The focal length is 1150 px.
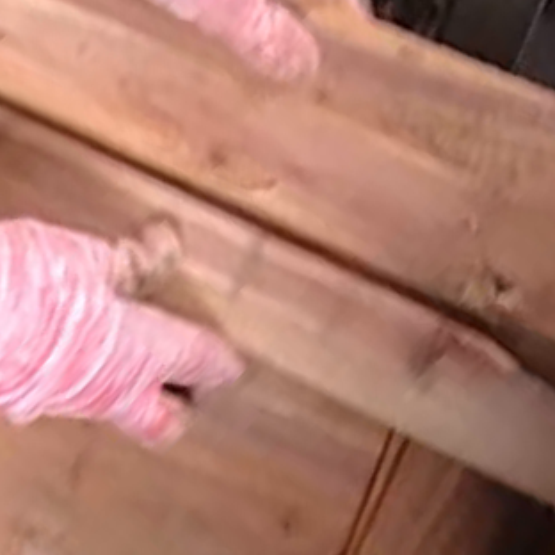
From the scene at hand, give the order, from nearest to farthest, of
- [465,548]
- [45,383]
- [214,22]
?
[45,383] → [214,22] → [465,548]

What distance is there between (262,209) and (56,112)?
0.107 m

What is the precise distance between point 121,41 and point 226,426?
0.199 m

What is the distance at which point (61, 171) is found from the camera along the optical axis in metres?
0.528

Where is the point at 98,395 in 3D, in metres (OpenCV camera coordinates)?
(-0.072, 0.048, 0.464)

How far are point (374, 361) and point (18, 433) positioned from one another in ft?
0.630

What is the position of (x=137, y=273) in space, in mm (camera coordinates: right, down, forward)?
(-61, -2, 496)

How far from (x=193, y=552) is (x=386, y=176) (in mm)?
209

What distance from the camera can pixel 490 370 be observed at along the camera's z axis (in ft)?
1.689

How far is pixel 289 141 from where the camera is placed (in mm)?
535

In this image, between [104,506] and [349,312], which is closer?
[349,312]

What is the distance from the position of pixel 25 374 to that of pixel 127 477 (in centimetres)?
15.2

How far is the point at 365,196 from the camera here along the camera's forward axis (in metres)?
0.528

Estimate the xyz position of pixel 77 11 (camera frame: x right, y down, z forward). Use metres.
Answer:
(-0.095, -0.127, 0.542)

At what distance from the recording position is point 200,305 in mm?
515

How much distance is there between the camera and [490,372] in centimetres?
51.5

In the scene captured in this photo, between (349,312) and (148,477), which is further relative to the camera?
(148,477)

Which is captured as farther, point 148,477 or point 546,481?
point 148,477

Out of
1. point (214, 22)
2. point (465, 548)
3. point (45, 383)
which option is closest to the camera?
point (45, 383)

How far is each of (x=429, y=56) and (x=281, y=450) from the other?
20.9cm

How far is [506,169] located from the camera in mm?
537

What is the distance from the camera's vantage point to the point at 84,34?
0.540 meters

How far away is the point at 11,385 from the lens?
0.445 m
